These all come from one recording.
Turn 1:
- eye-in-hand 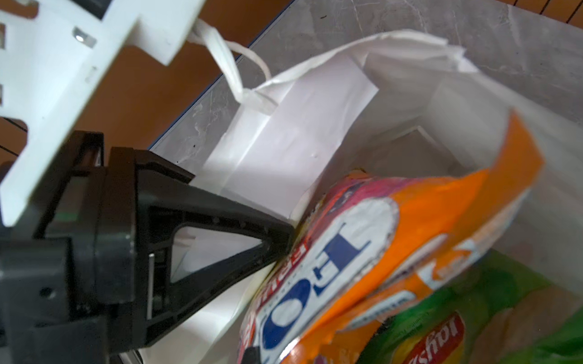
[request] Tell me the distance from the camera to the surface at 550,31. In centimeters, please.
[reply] 47.5
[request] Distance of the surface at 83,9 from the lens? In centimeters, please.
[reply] 7.6
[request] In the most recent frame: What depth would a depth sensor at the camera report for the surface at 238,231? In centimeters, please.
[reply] 11.5
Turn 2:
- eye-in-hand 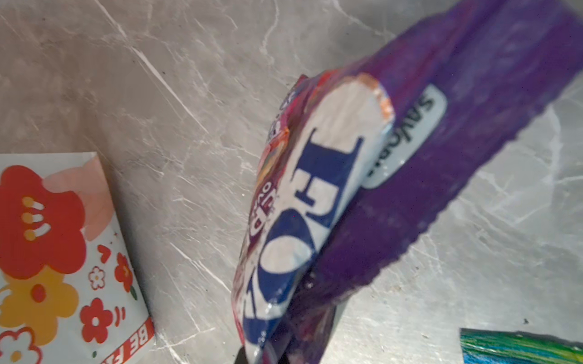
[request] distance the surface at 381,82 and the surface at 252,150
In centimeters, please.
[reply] 20.0
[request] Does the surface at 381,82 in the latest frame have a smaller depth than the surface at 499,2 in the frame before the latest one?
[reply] Yes.
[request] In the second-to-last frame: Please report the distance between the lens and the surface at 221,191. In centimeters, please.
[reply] 13.1
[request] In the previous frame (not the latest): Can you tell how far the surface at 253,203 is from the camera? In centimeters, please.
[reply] 13.3
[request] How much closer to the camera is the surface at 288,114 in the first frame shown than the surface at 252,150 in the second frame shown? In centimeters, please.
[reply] 12.9
